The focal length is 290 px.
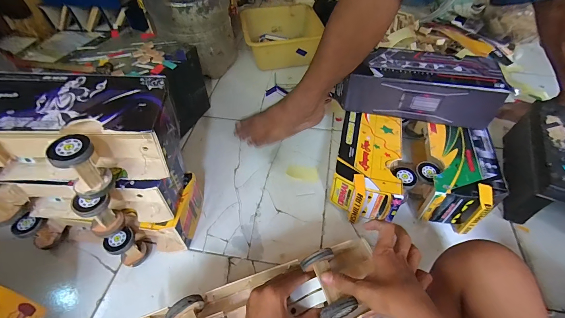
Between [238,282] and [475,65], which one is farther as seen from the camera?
[475,65]

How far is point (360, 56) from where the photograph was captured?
0.52 m

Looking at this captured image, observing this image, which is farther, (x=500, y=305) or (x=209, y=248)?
(x=209, y=248)

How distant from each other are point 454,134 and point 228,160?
543 millimetres

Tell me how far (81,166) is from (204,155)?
1.266ft

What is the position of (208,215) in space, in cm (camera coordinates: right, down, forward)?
(-16.7, 12.7, 64.5)

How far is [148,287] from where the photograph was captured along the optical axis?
54.4cm

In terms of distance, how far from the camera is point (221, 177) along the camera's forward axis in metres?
0.71

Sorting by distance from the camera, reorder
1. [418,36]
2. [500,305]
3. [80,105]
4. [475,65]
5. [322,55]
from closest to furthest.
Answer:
[500,305] < [80,105] < [322,55] < [475,65] < [418,36]

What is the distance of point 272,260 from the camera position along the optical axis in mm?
578

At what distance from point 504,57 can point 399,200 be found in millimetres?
876

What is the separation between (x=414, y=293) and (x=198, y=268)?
16.07 inches

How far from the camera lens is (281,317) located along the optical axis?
1.151ft

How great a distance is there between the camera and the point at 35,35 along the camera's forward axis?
1085mm

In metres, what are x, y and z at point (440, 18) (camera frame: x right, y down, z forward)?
(0.676, -0.603, 1.221)

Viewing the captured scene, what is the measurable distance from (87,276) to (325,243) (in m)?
0.48

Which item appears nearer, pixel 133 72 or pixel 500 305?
pixel 500 305

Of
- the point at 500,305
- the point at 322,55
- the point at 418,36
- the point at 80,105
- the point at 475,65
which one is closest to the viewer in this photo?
the point at 500,305

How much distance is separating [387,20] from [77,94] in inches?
19.69

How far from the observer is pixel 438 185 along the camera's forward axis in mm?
549

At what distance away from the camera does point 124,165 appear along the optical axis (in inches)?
18.36

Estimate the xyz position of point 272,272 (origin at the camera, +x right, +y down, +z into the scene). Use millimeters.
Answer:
(-16, 176, 442)

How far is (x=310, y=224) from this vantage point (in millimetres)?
621
